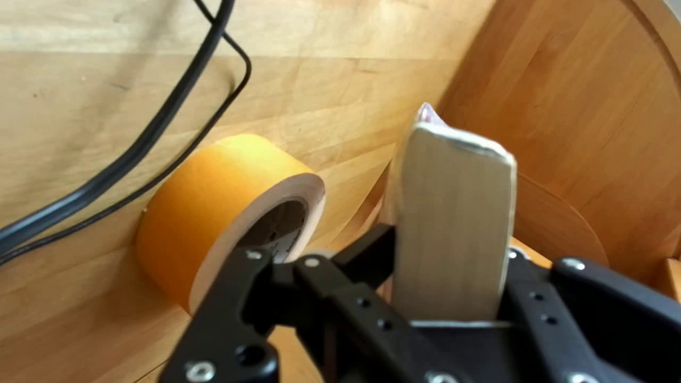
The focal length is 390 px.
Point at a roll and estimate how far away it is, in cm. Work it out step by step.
Pixel: (242, 197)
Edges: (162, 288), (292, 157)
Size in pixels = sqrt((292 - 162)^2 + (288 - 157)^2) = 185 px
True size: about 10.9 cm
Depth = focal length * true size / size in pixels = 390 * 10.9 / 185 = 23.0 cm
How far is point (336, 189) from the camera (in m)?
0.43
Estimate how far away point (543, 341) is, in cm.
8.1
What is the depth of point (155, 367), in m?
0.33
